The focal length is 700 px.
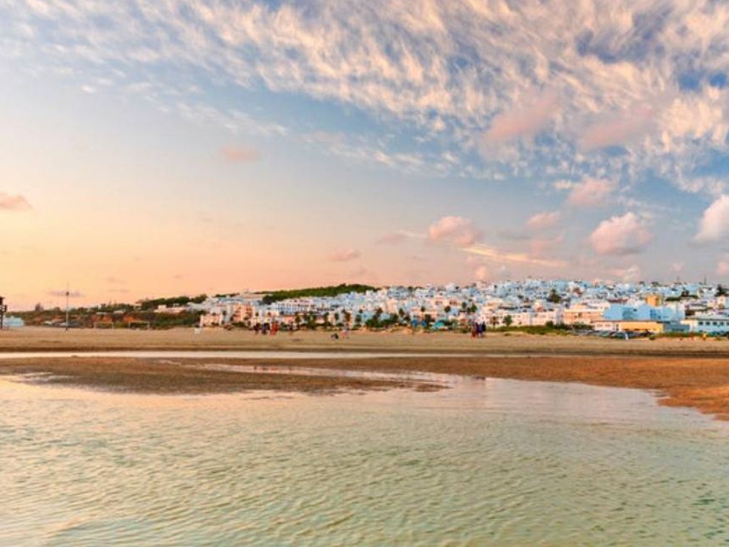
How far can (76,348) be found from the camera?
60.3 m

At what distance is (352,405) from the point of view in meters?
22.2

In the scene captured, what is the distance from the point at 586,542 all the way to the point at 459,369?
3152 cm

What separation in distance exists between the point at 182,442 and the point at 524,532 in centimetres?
857

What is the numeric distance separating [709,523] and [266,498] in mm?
6283

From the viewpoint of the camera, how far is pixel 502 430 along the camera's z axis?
17385 millimetres

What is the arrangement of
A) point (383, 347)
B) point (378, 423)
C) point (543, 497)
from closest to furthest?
point (543, 497) < point (378, 423) < point (383, 347)

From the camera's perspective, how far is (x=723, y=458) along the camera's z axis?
13.8 m

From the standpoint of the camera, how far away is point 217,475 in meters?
12.1

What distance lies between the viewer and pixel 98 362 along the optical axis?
42.0 meters

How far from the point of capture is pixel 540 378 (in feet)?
115

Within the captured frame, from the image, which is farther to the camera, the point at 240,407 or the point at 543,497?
the point at 240,407

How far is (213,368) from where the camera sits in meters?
38.4

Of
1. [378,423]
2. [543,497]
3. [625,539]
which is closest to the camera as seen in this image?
[625,539]

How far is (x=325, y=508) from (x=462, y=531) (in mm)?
2100

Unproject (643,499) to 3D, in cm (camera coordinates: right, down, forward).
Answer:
(429, 348, 1066)

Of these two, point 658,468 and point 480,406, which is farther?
point 480,406

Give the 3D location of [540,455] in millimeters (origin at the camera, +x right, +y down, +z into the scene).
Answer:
(3563, 3685, 14126)

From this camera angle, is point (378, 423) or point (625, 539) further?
point (378, 423)

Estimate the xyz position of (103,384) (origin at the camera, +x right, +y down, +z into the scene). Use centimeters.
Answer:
(-1044, 445, 2869)

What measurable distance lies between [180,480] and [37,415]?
30.2ft

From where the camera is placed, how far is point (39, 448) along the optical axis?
14.3m

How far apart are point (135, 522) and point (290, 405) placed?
41.5 feet
